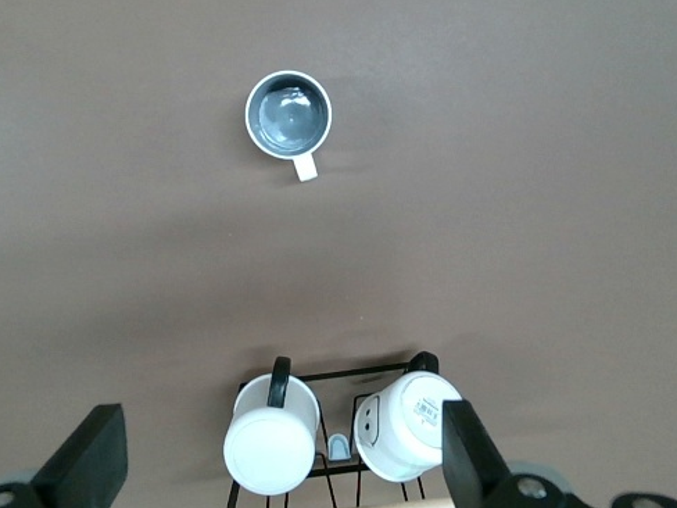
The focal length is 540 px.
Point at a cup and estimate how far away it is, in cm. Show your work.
Location: (271, 435)
Opposite edges: (234, 416), (314, 436)
Apparent size = sqrt((314 - 234)**2 + (436 - 416)**2) = 82 px
Real size ~ 8.1 cm
Depth = focal length * real size / apparent size = 540 * 8.1 / 82 = 53.3 cm
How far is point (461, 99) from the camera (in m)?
0.594
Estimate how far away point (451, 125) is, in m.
0.599
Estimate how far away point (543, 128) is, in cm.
60.0
